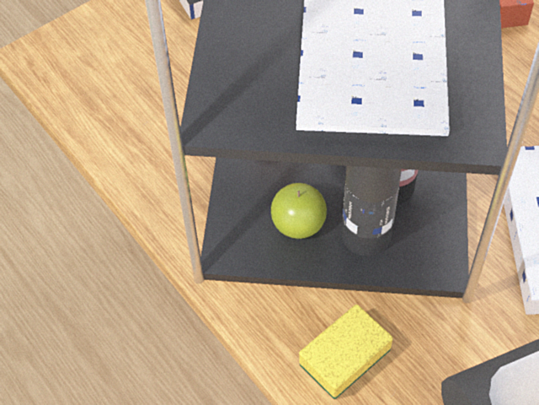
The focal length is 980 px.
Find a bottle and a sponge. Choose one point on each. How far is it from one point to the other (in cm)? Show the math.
Bottle: pixel (369, 208), depth ≈ 108.9 cm
Sponge: pixel (345, 351), depth ≈ 108.6 cm
Difference in the image plane ≈ 16.0 cm
Depth difference = 108.9 - 108.6 = 0.3 cm
Total distance = sqrt(difference in the image plane^2 + depth difference^2) = sqrt(16.0^2 + 0.3^2) = 16.0 cm
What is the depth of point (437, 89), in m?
0.977
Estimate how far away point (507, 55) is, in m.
1.366
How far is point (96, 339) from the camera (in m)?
1.847
